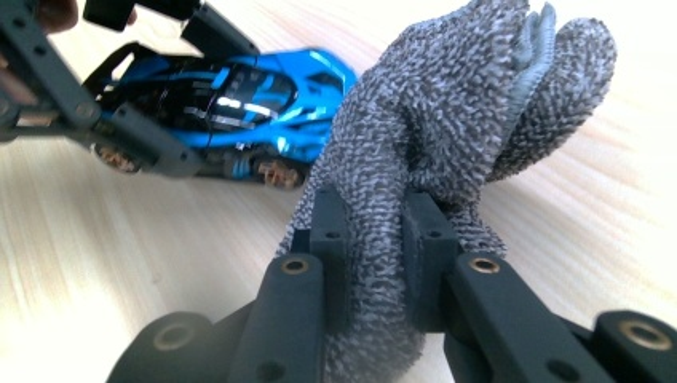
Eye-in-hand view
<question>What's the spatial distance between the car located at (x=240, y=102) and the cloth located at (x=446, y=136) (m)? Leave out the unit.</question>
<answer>0.098</answer>
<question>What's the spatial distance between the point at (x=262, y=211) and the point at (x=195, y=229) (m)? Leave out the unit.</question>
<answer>0.040</answer>
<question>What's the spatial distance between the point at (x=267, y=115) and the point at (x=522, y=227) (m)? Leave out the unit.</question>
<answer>0.128</answer>
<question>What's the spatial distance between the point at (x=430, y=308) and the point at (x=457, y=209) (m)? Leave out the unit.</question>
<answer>0.033</answer>
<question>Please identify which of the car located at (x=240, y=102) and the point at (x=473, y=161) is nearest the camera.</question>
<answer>point at (x=473, y=161)</answer>
